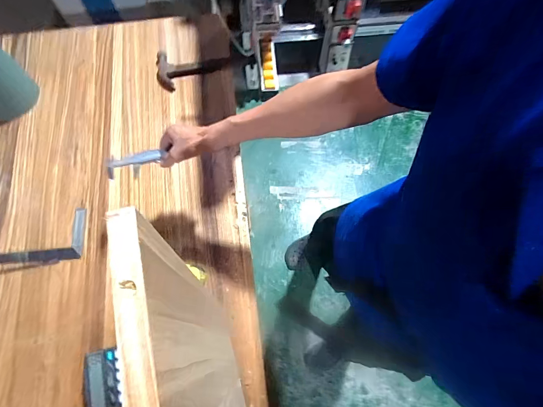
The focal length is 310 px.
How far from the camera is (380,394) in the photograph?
1.356 meters

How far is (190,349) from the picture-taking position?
2.131 ft

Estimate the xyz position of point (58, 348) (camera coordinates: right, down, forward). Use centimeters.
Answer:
(-48.2, 32.9, 68.7)

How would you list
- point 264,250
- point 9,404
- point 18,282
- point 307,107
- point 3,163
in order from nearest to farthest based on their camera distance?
point 307,107, point 9,404, point 18,282, point 3,163, point 264,250

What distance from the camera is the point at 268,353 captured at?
1.364 metres

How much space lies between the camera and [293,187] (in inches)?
66.92

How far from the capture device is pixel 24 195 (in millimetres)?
779

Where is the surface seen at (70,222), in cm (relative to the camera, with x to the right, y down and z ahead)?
(-51.1, 4.9, 77.8)

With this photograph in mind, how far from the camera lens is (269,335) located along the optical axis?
4.574 ft

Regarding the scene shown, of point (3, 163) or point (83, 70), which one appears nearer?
point (3, 163)

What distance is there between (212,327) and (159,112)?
608 mm

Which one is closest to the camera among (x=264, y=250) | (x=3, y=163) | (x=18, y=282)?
(x=18, y=282)

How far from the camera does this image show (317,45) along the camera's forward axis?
2.013m

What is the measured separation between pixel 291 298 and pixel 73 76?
121.1 cm

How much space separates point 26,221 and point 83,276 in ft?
0.699

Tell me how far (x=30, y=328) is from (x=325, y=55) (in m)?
1.775

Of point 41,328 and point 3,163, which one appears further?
point 3,163

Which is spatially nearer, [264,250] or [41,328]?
[41,328]

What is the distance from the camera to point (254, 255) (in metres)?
1.529

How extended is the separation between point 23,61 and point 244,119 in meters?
0.852

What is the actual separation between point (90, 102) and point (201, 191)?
1.460ft

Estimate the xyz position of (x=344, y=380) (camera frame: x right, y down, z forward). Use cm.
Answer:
(31.8, 76.9, 137.0)

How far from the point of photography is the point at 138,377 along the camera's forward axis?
16.8cm
